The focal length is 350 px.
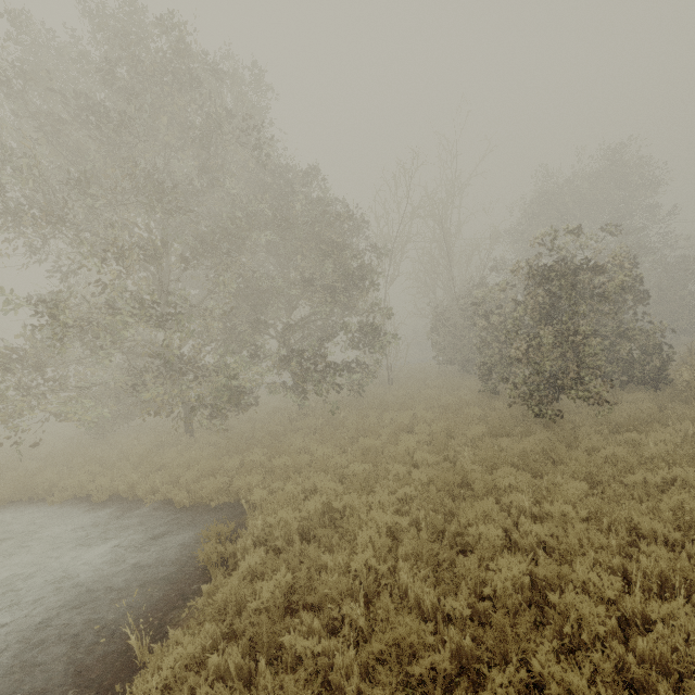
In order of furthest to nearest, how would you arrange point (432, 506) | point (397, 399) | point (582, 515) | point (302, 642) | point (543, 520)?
point (397, 399), point (432, 506), point (543, 520), point (582, 515), point (302, 642)

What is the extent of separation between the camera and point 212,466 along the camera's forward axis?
10.9 m

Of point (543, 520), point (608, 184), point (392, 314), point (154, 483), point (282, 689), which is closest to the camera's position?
point (282, 689)

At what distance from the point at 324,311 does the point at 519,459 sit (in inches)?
356

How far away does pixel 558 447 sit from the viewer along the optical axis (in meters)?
8.13

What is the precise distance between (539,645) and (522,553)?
1762mm

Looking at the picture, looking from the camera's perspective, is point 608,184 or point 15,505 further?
point 608,184

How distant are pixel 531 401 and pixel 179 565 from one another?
9281mm

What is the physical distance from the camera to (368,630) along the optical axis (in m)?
4.04

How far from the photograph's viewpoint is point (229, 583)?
483 cm

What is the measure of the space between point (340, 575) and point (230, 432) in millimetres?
11372

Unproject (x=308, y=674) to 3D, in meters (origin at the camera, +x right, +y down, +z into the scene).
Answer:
(-0.43, 3.67, 3.90)

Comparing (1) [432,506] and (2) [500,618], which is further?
(1) [432,506]

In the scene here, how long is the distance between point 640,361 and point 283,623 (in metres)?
15.0

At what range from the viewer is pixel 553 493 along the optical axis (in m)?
5.99

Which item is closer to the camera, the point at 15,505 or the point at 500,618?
the point at 500,618

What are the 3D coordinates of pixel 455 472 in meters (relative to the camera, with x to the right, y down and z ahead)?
(2.34, 2.72, 7.54)

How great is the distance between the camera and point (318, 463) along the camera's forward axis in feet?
30.5

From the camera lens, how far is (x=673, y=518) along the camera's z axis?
16.6ft

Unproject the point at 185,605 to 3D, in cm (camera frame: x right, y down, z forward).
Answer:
(-249, 395, 533)

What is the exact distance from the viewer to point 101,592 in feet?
19.7

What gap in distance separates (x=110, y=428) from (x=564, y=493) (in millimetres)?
19047

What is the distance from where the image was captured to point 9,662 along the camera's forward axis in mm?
4750
